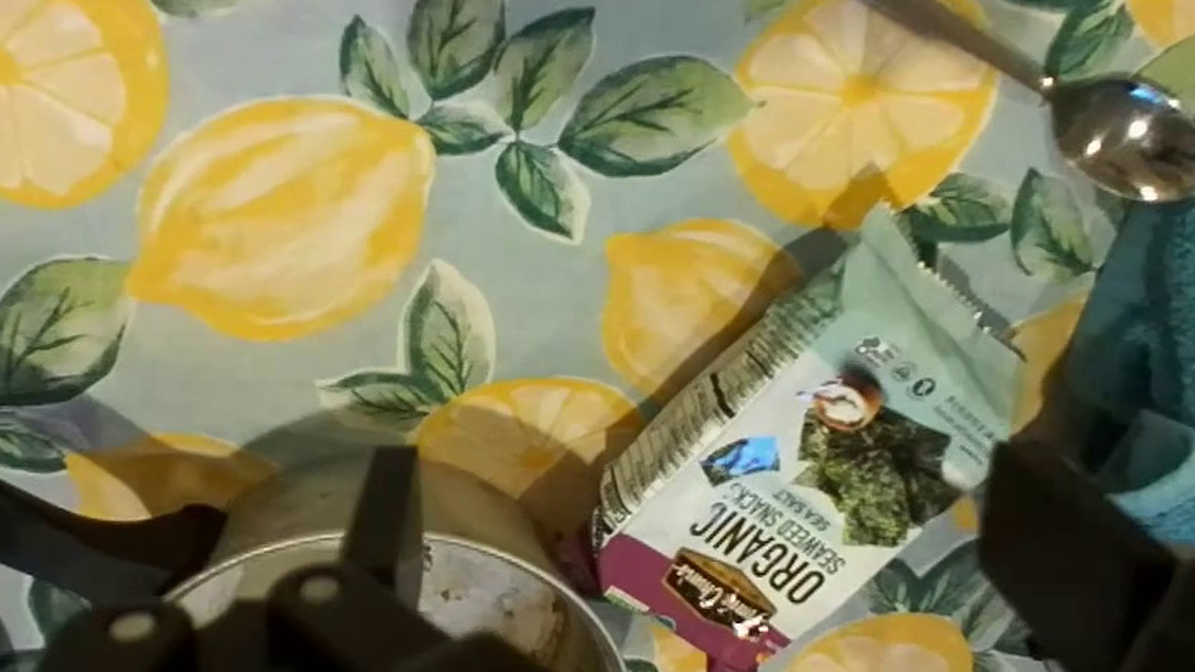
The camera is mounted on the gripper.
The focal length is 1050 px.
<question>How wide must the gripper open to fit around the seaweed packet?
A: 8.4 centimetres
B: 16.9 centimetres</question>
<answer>A</answer>
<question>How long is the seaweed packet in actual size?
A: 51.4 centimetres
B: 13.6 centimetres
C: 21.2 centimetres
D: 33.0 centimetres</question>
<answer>B</answer>
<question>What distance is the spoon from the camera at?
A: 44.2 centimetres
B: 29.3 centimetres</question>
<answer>B</answer>
